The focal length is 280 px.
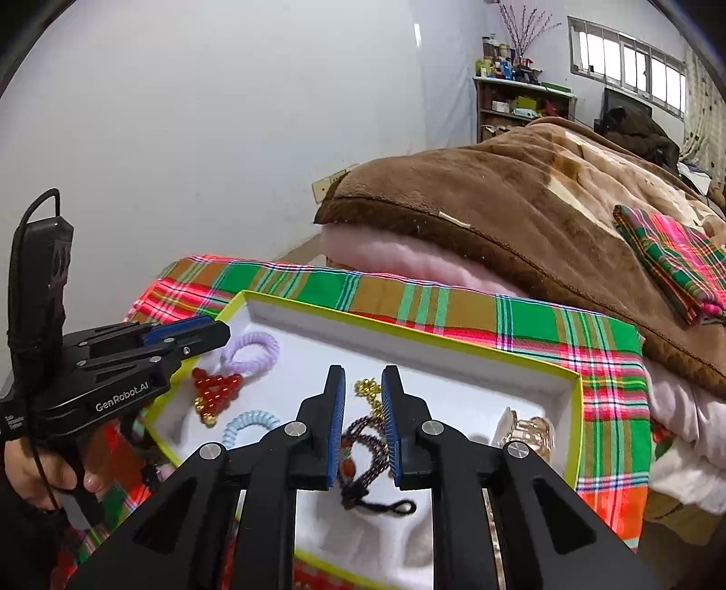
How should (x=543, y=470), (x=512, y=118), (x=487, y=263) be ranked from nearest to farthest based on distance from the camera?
(x=543, y=470) → (x=487, y=263) → (x=512, y=118)

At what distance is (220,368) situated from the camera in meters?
0.200

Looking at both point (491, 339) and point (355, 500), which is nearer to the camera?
point (355, 500)

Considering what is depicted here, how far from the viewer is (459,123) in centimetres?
148.3

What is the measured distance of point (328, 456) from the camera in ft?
0.231

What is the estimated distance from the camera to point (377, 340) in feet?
0.657

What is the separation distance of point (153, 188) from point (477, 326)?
0.864m

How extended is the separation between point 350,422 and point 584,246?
40.0cm

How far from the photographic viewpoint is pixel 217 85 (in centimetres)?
55.7

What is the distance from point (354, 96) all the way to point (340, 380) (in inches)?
47.11

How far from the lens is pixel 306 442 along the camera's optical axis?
74 millimetres

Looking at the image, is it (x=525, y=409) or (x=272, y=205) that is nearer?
(x=525, y=409)

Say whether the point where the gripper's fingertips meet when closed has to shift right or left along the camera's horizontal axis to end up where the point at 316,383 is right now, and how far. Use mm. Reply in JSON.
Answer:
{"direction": "left", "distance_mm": 34}

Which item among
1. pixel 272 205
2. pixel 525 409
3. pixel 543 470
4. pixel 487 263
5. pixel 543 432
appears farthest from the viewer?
pixel 272 205

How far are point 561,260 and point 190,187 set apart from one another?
0.918 meters

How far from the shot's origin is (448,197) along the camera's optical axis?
32.3 cm

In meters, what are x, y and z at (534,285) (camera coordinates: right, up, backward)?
(0.184, 0.020, -0.255)

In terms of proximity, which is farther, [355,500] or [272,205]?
[272,205]

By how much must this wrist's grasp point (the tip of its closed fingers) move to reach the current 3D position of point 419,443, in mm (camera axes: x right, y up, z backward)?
(16, -4, 56)

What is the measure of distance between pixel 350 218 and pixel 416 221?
9.6 centimetres

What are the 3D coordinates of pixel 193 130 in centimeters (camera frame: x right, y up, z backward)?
(-49.2, 51.5, -59.1)

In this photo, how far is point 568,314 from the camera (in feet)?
0.657

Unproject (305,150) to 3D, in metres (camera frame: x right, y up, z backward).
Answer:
(-0.205, 0.574, -0.911)

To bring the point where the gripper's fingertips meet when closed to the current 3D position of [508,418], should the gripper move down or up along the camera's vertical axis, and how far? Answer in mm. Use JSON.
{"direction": "down", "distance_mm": 22}

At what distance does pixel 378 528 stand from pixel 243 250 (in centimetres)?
96.3

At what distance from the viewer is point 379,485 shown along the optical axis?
14.1cm

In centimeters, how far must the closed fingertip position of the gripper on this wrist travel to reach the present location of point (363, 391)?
6.1
